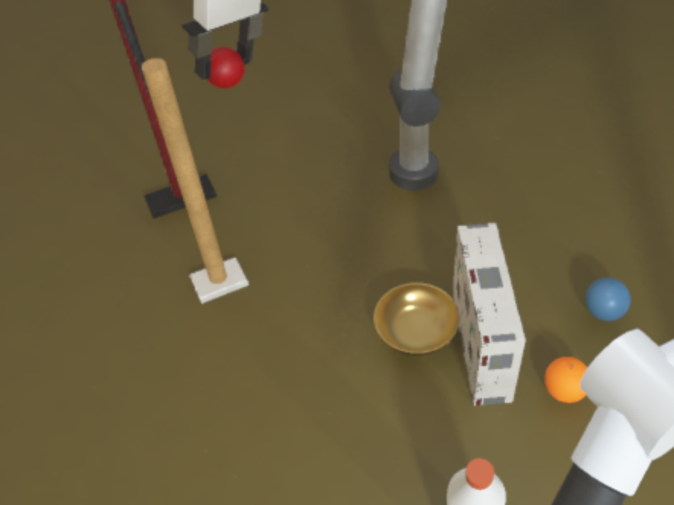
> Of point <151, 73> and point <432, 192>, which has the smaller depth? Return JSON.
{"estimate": "point <151, 73>"}
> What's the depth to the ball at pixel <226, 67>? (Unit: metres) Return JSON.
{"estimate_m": 1.11}
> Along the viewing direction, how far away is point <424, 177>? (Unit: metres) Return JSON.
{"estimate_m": 1.33}
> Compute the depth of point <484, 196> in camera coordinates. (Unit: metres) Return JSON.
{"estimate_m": 1.34}
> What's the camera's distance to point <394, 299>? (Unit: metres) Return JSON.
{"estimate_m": 1.18}
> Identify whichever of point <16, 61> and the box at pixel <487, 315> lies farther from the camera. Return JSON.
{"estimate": "point <16, 61>"}
